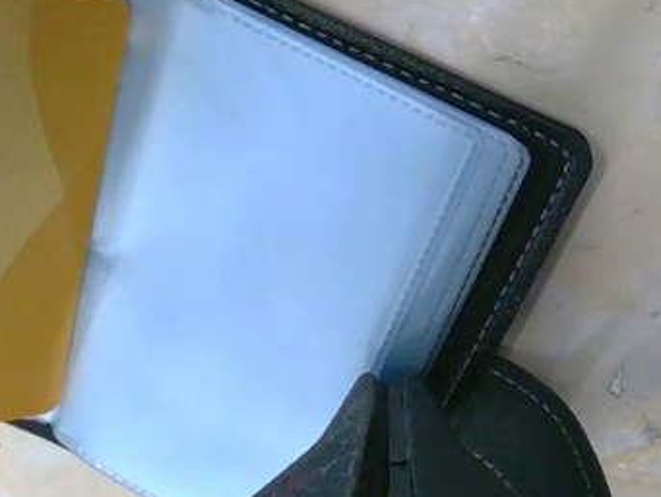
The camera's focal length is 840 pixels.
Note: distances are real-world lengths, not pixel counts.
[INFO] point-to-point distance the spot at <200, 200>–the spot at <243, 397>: 0.038 meters.
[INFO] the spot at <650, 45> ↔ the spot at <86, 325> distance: 0.114 meters.
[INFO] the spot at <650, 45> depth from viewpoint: 0.125 meters.
